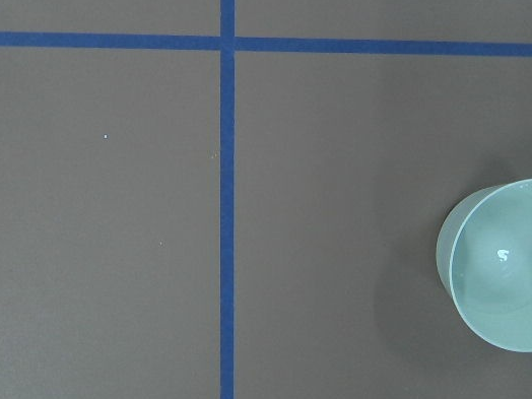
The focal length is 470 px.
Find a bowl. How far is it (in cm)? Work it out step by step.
Position in the image: (510, 240)
Opposite edges: (508, 184), (508, 349)
Span in the image = 349 − 184 = 165 px
True span ≈ 11.8 cm
Depth = focal length × true span / span in the image = 470 × 11.8 / 165 = 33.6 cm
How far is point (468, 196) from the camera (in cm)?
34.9
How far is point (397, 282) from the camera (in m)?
0.36
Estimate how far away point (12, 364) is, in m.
0.34
